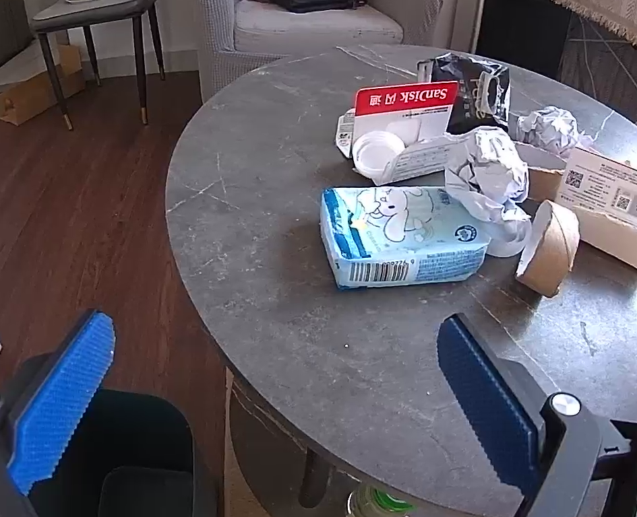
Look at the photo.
**Question:** please estimate depth for the surface at (297, 381)
I need it in centimetres. Round it. Tell me briefly.
**Answer:** It's about 16 cm away.

**Question:** Of the pale blue tissue pack at (400, 244) and the dark bin at (141, 493), which has the smaller depth? Tell me briefly.
**Answer:** Should be the pale blue tissue pack.

**Question:** i need the depth for the surface at (251, 79)
I need it in centimetres. Round it. Tell me briefly.
**Answer:** Around 34 cm.

**Question:** If I'm looking through this camera, how far away is the surface at (225, 503)? I need it in centimetres. Round it. Tell me briefly.
**Answer:** It's 54 cm away.

**Question:** Okay, how far behind the surface at (482, 485) does the surface at (61, 497) sit? I need it in centimetres. Round it. Tell me briefly.
**Answer:** I'd say 28 cm.

